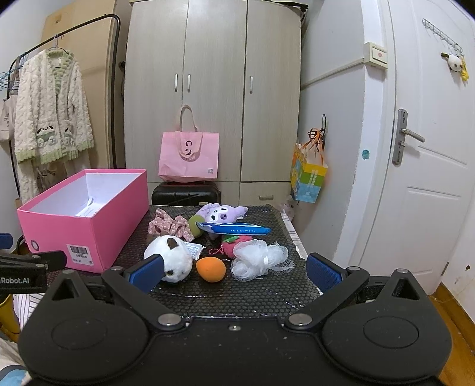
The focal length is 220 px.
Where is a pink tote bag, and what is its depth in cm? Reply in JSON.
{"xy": [188, 154], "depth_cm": 112.5}
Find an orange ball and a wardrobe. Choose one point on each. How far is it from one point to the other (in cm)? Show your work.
Orange ball: at (210, 268), depth ≈ 32.4 cm
Wardrobe: at (223, 58), depth ≈ 104.5 cm
Gap across the image ≈ 92.6 cm
Depth gap = 104.5 − 32.4 = 72.1 cm
Straight-line distance = √(gap across the image² + depth gap²) = √(92.6² + 72.1²) = 117.4 cm
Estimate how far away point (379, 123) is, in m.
0.642
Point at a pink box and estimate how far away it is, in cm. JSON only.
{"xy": [76, 210], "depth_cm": 48.7}
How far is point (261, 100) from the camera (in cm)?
117.4
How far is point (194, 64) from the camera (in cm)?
103.8
